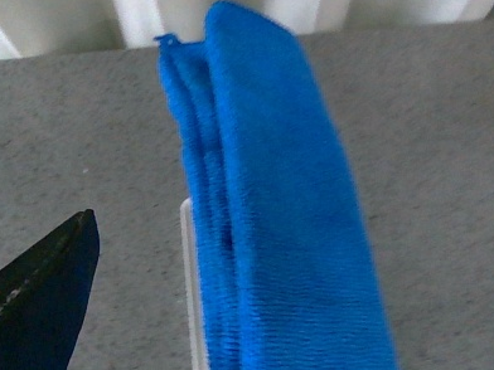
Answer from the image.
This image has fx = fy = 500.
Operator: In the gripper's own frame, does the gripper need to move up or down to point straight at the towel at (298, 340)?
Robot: Down
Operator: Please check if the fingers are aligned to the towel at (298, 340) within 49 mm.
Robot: No
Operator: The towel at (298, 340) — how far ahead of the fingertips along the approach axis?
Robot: 5.7 cm
